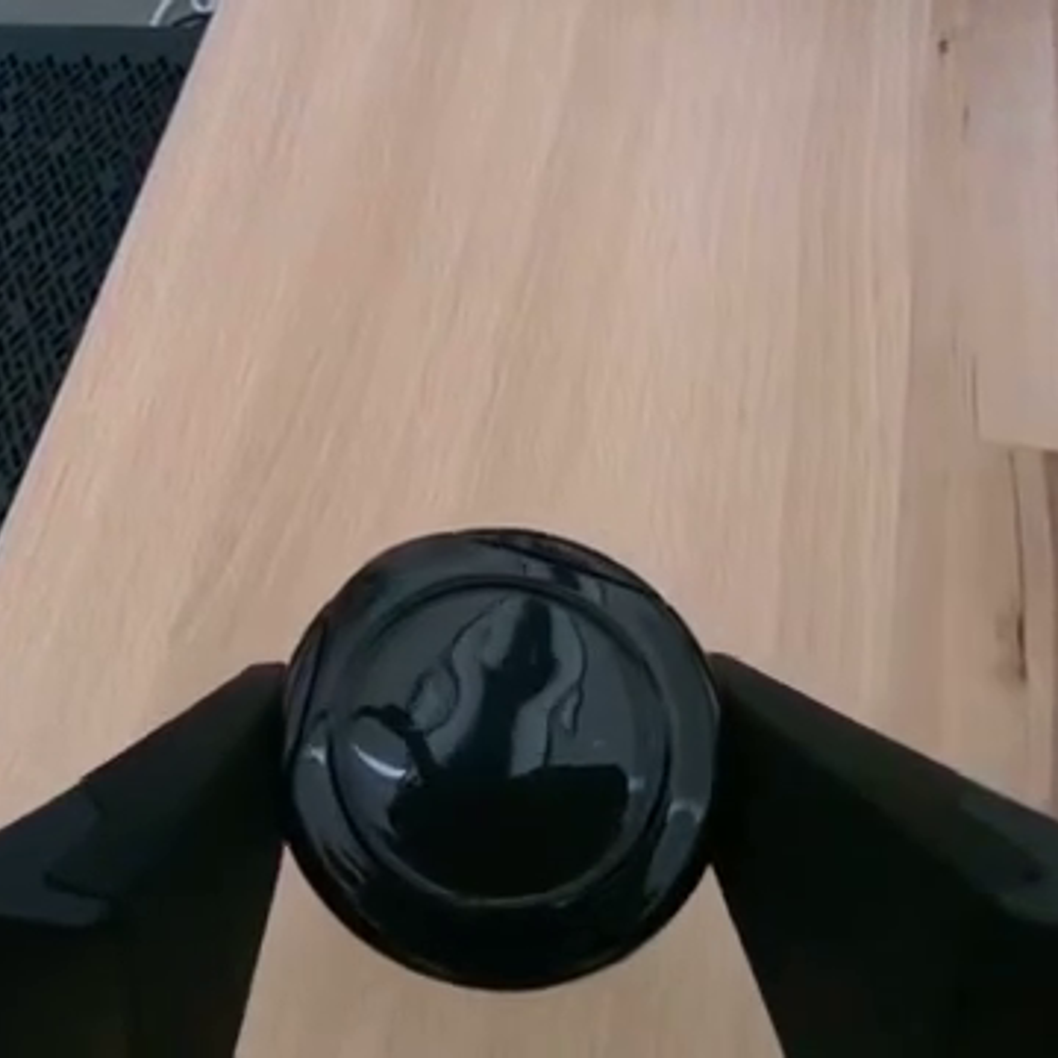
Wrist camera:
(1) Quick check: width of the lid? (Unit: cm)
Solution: ~4 centimeters
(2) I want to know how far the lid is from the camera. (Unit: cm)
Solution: ~9 centimeters
